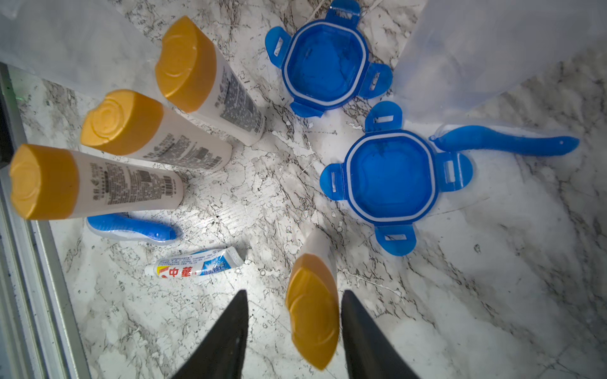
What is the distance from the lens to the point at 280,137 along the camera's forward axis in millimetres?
224

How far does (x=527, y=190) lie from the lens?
0.191 metres

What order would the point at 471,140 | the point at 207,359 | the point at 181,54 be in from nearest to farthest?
the point at 207,359 < the point at 181,54 < the point at 471,140

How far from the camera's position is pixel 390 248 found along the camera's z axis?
0.646ft

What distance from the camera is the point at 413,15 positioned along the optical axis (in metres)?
0.216

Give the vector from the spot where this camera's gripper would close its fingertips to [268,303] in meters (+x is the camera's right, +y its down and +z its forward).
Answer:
(-0.028, 0.062, 0.120)

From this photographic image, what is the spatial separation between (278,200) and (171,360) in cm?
19.5

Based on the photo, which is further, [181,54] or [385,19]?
[385,19]

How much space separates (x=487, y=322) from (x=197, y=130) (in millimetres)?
292

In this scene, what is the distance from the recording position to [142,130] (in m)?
0.122

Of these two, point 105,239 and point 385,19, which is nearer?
point 385,19

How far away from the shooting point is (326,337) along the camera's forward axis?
0.089 meters

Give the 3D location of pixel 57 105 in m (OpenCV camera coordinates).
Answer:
(-0.305, -0.093, 0.270)

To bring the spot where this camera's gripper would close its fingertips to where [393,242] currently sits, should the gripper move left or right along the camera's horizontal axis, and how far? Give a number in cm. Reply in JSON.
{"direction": "right", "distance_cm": 9.0}

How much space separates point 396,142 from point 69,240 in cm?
38.4

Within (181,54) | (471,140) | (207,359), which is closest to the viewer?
(207,359)

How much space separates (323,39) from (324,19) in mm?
20

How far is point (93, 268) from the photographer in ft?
0.808

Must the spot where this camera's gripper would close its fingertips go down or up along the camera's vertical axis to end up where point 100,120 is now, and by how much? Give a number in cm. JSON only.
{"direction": "up", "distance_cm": 8.2}

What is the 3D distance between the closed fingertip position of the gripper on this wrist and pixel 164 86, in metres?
0.121

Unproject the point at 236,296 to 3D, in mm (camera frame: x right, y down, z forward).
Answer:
(-25, 44, 89)

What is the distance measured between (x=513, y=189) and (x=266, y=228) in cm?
23.3

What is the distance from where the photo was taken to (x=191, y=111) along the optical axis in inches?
4.96

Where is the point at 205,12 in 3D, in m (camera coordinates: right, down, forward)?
(-0.106, -0.186, 0.247)

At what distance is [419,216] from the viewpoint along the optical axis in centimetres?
19.3

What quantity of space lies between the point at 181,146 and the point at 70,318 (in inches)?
10.44
